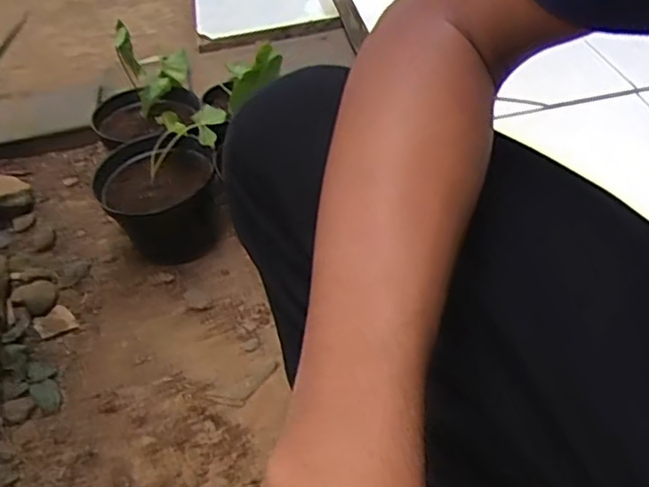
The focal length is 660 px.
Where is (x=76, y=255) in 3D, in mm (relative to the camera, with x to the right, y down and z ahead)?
(-360, 17, 967)

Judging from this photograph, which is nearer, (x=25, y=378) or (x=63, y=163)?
(x=25, y=378)

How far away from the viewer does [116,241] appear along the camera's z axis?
3.213 ft

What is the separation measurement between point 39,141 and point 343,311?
99.6 centimetres

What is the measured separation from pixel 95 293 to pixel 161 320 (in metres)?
0.11

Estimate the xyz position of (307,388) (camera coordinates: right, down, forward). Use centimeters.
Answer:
(-0.6, 5.2, 23.6)

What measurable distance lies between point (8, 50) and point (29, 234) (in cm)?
37.8

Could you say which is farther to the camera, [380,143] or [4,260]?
[4,260]

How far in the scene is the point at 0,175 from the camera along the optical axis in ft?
3.39

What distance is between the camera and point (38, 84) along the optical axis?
3.964 ft

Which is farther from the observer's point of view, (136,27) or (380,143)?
(136,27)

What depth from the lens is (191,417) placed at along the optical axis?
77.6 centimetres

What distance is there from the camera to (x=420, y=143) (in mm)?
282

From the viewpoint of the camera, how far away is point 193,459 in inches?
29.08

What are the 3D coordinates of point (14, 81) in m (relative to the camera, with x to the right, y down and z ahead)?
(-0.548, -0.287, 1.175)

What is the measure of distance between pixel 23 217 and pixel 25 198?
0.04 meters

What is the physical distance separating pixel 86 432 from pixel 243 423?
0.18 m

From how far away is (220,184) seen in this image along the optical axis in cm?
89.1

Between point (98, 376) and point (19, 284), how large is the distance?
8.53 inches

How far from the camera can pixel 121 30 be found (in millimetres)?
871

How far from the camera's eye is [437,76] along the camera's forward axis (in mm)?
293

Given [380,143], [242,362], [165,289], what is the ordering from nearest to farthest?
[380,143], [242,362], [165,289]

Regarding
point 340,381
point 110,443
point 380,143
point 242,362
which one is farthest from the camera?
point 242,362
